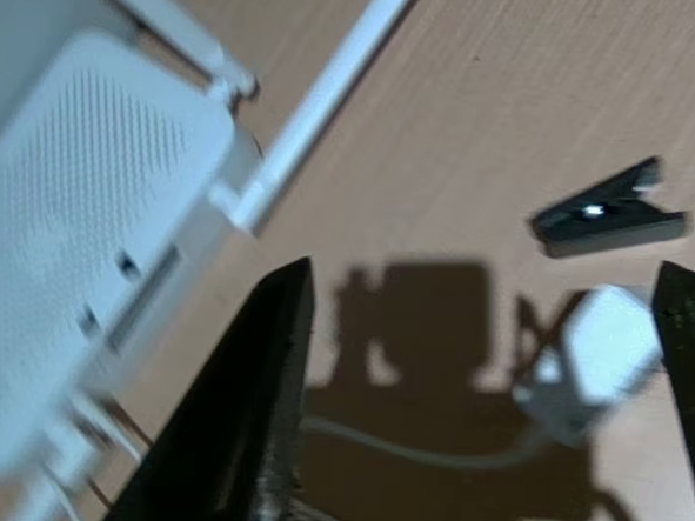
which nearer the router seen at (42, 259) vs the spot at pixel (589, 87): The spot at pixel (589, 87)
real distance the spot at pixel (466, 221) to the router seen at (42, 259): 221 mm
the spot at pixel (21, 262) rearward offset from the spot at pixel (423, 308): 70 mm
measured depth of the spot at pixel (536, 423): 313 mm
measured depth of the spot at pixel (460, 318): 339 mm
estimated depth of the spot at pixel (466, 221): 351 mm
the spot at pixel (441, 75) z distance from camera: 378 mm
